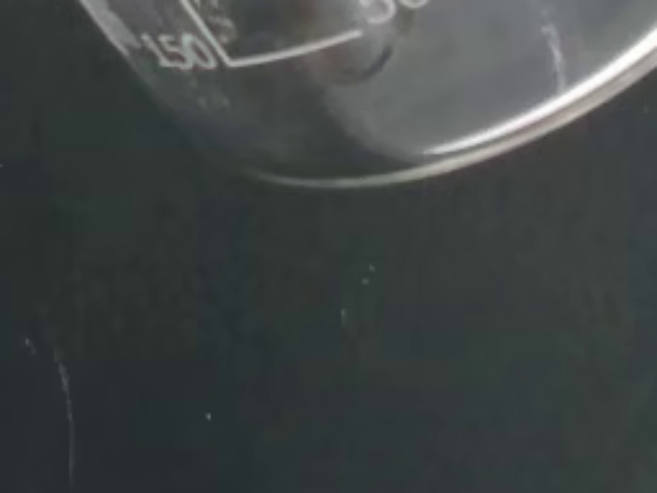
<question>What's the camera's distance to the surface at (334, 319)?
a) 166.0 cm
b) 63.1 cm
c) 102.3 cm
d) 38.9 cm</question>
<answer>d</answer>
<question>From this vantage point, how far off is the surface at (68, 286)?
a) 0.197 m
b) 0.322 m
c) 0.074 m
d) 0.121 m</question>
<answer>b</answer>
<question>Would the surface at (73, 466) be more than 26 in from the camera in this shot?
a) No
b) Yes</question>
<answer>a</answer>
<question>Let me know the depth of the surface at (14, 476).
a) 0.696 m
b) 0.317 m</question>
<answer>b</answer>
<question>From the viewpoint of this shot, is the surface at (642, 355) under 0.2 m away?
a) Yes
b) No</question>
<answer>b</answer>
